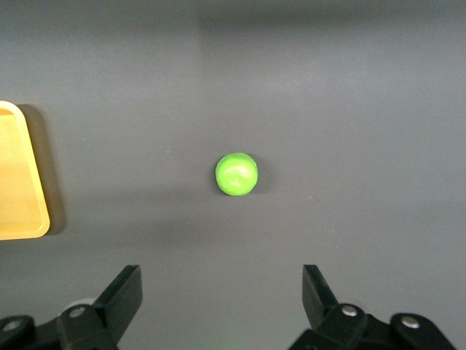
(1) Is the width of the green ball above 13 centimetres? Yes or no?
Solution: no
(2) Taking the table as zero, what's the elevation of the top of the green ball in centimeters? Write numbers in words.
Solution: seven centimetres
